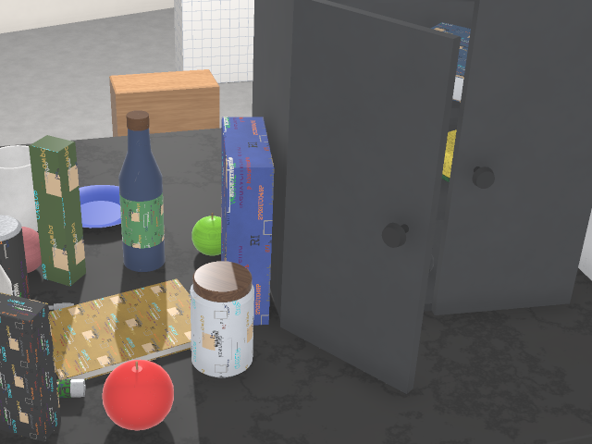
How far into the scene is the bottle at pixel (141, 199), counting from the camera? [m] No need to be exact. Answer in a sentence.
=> It's roughly 1.3m from the lens.
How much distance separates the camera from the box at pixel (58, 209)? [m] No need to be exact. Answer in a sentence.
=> The camera is 1.2m from the box at pixel (58, 209).
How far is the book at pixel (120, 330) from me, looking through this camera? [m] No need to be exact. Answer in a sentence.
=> The book at pixel (120, 330) sits about 1.2m away.
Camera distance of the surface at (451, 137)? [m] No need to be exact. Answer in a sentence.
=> The surface at (451, 137) sits about 1.3m away.
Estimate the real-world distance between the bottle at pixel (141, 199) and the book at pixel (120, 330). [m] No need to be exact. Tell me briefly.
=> About 0.2m, straight-line.
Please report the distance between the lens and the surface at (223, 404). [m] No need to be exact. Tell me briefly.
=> About 1.1m.
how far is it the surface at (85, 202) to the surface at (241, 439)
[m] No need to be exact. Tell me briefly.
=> About 0.6m, straight-line.
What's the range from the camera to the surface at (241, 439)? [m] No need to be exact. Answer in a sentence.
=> It's about 1.0m away.
